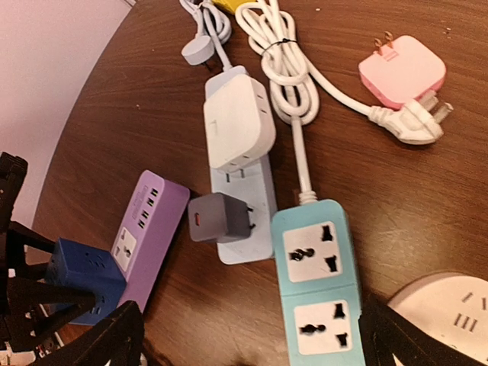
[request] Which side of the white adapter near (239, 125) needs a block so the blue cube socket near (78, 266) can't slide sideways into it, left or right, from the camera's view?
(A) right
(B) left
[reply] B
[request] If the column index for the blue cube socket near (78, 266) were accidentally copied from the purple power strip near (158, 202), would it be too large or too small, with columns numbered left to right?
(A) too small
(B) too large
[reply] B
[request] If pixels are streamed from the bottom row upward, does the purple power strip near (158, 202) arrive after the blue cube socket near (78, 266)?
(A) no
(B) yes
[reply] B
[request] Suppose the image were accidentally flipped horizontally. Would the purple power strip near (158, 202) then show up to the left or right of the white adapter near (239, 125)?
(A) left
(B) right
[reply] B
